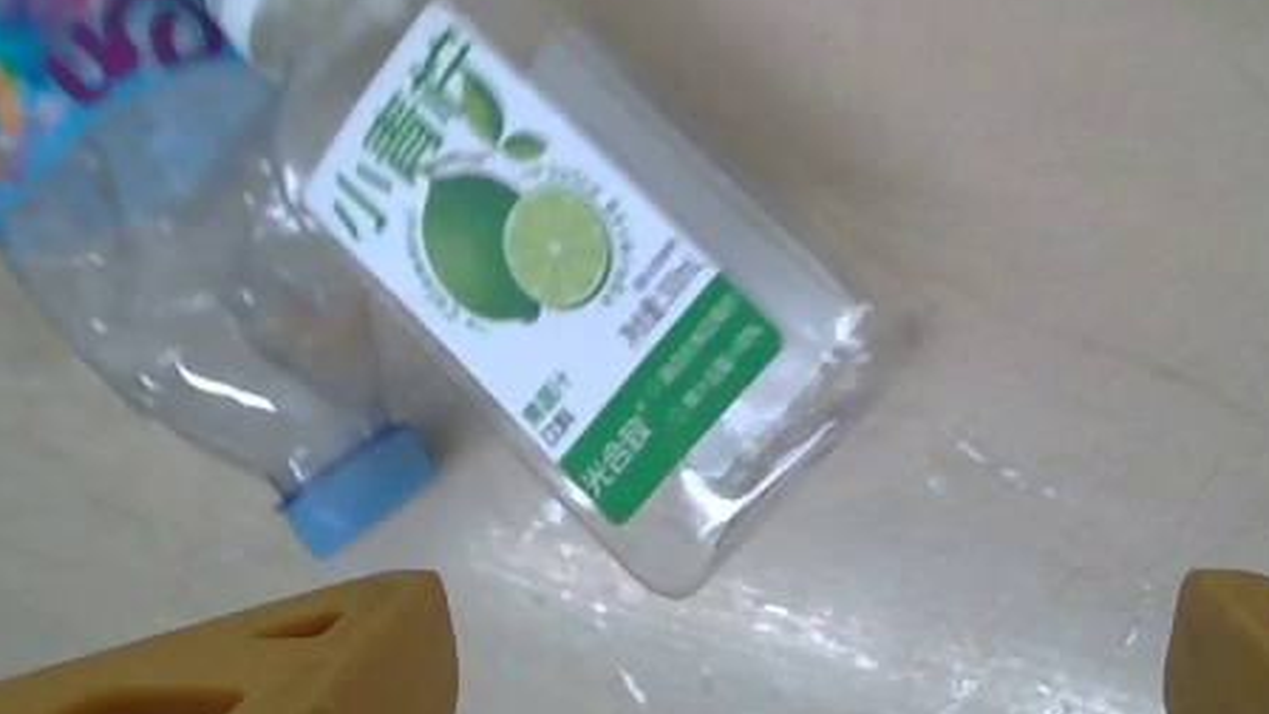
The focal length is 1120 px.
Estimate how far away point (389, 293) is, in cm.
21.8
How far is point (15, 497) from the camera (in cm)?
30.4
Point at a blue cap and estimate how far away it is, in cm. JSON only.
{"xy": [361, 491], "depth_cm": 24.2}
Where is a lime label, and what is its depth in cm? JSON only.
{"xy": [542, 270], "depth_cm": 20.8}
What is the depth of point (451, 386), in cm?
26.3
